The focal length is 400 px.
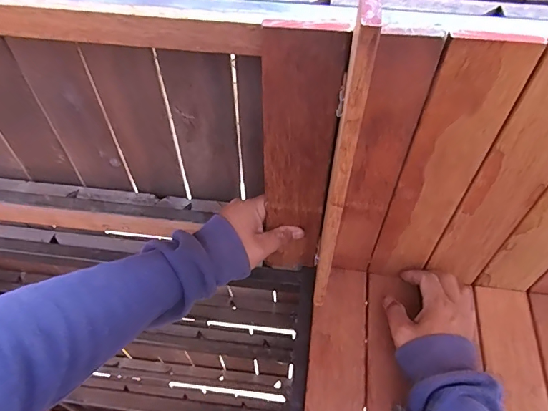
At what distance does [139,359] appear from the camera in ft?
3.14

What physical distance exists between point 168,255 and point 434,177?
0.891ft

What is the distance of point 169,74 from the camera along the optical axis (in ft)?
1.35

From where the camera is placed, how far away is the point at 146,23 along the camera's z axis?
31.4 cm

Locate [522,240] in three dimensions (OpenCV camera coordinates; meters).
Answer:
(0.271, 0.039, 0.435)

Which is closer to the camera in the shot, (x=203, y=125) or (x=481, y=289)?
(x=203, y=125)

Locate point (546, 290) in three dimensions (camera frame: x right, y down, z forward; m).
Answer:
(0.341, 0.106, 0.500)

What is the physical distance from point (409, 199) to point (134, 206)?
36.0 centimetres

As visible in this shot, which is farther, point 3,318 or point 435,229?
point 435,229

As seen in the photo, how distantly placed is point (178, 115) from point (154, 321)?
0.746 ft

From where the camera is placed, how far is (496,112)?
318 mm

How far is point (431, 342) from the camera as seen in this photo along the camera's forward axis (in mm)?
414

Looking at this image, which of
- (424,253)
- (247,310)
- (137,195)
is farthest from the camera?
(247,310)

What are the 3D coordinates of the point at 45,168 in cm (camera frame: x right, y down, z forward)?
(-31.6, -5.1, 55.2)

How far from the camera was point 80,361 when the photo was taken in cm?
34.5

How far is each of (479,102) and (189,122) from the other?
0.974 ft

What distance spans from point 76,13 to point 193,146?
0.642 feet

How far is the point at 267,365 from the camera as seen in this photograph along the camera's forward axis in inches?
37.06

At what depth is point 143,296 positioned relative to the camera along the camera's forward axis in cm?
38.4

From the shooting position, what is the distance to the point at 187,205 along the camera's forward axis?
0.55 meters

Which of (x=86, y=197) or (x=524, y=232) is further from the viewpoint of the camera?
(x=86, y=197)

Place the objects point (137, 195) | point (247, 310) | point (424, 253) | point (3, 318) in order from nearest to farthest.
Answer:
1. point (3, 318)
2. point (424, 253)
3. point (137, 195)
4. point (247, 310)

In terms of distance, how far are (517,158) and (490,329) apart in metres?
0.24
